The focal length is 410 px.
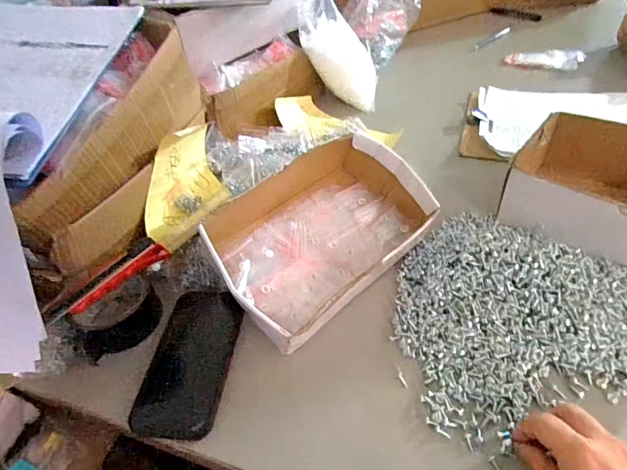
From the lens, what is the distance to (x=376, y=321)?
44.7 centimetres

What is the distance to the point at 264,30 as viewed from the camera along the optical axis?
76.4 centimetres

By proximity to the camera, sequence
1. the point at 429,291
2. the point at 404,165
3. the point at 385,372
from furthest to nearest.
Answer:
the point at 404,165 > the point at 429,291 > the point at 385,372

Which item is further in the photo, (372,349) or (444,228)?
(444,228)

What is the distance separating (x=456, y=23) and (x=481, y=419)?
1091 millimetres

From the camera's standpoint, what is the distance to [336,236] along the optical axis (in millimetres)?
499

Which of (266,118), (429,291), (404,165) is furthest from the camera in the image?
(266,118)

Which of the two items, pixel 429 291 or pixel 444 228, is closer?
pixel 429 291

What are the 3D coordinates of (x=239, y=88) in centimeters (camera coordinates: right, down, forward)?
(-12.2, -24.2, 67.2)

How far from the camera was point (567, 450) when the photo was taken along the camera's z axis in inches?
11.26

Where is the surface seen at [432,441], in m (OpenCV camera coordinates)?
(0.105, 0.182, 0.359)

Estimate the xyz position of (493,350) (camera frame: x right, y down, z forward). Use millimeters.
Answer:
(176, 113, 401)

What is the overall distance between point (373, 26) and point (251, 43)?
30.4 cm

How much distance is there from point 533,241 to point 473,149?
0.263 metres

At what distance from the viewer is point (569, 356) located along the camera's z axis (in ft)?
1.276

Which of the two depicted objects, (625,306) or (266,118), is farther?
(266,118)

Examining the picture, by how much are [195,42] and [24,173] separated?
1.405ft

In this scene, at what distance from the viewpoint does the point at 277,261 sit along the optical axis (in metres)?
0.471

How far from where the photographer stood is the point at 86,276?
46.9 centimetres

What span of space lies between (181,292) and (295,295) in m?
0.152

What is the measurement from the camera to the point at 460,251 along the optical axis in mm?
468

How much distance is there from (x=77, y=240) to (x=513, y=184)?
518mm

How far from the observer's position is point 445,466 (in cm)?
34.4
